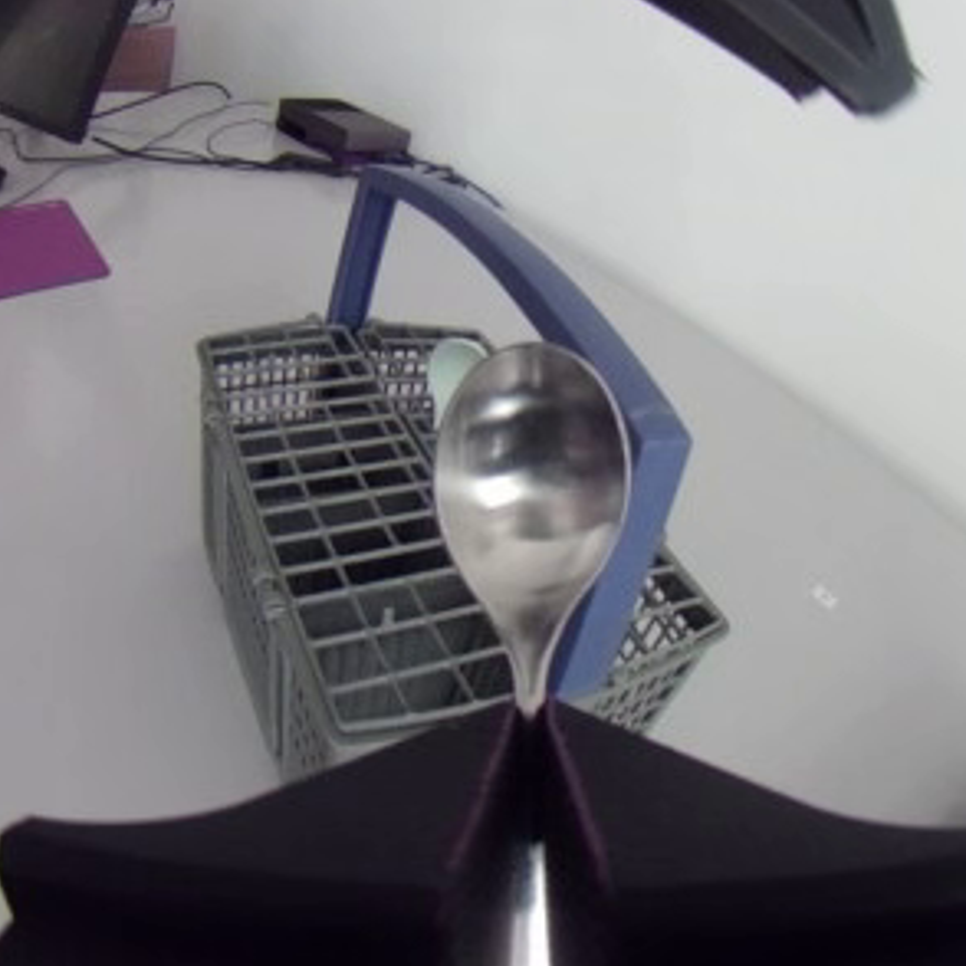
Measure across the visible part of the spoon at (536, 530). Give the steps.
Physical size ≈ 2.4 cm
Edge pixels: (441, 530), (619, 530)
Apparent size = 619 − 441 = 178 px
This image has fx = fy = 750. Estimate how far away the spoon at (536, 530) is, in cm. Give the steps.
Distance = focal length × physical size ÷ apparent size = 750 × 2.4 ÷ 178 = 10.1 cm
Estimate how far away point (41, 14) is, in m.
0.686
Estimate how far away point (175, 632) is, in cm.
33.0
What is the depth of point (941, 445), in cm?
66.7
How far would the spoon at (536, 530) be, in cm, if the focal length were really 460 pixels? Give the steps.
Distance = focal length × physical size ÷ apparent size = 460 × 2.4 ÷ 178 = 6.2 cm
